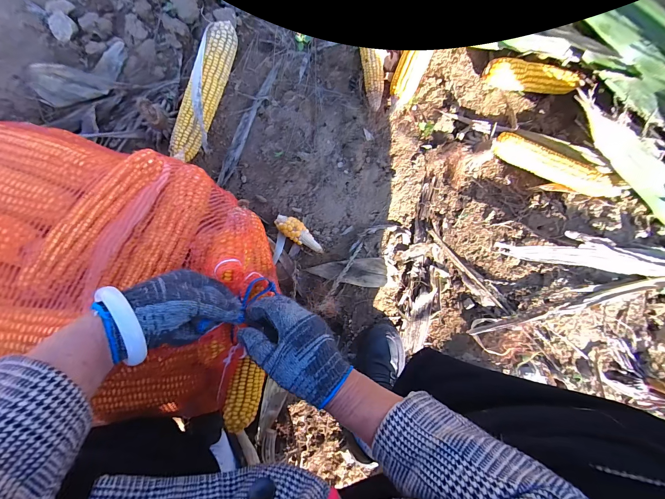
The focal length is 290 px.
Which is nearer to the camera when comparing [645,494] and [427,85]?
[645,494]

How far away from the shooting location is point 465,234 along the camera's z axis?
59.7 cm

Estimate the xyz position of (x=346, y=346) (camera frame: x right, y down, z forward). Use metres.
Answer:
(0.028, 0.194, 0.571)

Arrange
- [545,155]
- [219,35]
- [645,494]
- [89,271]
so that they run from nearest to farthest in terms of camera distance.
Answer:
[645,494], [89,271], [219,35], [545,155]

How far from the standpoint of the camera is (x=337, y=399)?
0.294 m

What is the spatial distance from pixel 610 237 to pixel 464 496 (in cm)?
57.7

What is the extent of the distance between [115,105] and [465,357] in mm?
796

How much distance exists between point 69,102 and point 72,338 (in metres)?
0.457

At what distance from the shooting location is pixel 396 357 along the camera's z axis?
550 millimetres

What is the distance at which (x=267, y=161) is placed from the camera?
53.1cm

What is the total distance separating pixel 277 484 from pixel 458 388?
0.261 metres

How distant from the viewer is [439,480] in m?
0.229

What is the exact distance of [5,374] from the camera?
0.643 ft

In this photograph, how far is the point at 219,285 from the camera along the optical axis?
0.332m

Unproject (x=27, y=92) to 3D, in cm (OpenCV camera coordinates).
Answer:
(-50.9, -26.1, 47.7)

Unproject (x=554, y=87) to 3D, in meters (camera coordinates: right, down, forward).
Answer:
(0.442, -0.324, 0.569)

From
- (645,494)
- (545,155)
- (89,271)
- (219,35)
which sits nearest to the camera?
(645,494)

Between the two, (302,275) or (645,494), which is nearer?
(645,494)

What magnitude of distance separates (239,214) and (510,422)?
0.392m

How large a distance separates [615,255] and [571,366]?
9.80 inches

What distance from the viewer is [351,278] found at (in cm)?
55.9

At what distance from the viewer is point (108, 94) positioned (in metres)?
0.481

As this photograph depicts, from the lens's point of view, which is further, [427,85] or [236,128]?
[427,85]
